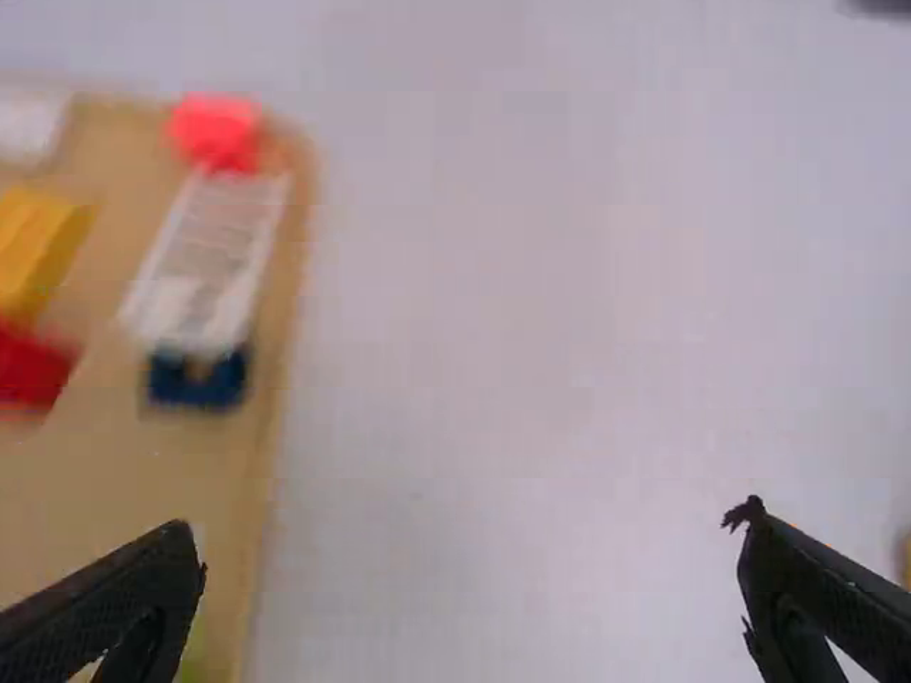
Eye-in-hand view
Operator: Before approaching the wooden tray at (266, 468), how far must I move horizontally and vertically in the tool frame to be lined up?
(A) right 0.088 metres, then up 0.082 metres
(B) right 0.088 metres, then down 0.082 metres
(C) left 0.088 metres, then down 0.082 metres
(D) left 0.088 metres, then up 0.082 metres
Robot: C
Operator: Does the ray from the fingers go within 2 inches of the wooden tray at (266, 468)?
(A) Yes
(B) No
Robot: B
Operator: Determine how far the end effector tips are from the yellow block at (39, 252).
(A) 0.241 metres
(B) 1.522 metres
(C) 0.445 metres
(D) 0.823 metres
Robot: A
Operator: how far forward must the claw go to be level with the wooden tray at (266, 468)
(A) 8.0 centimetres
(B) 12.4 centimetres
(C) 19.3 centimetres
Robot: B
